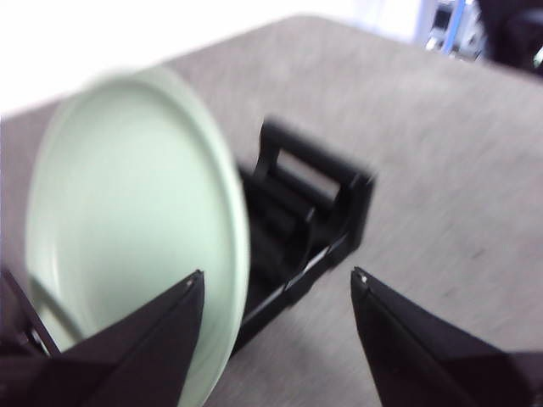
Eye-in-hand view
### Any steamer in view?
No.

### Is the camera more than 570 mm away from the green plate near (128, 213)?
No.

### depth from camera for the rack near (314, 213)
Tell me briefly.
Estimated at 268 mm.

